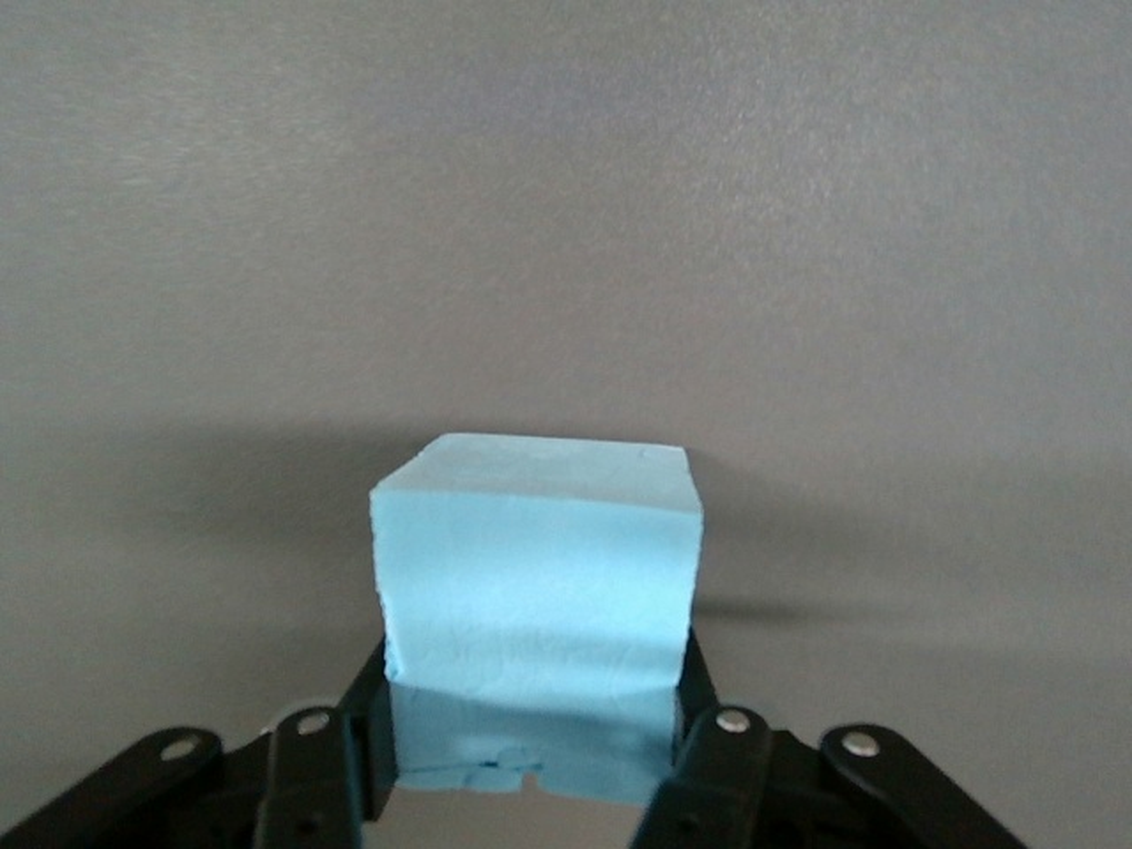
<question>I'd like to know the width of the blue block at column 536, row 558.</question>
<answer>0.057 meters wide.</answer>
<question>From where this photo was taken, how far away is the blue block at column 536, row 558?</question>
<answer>Around 0.123 meters.</answer>
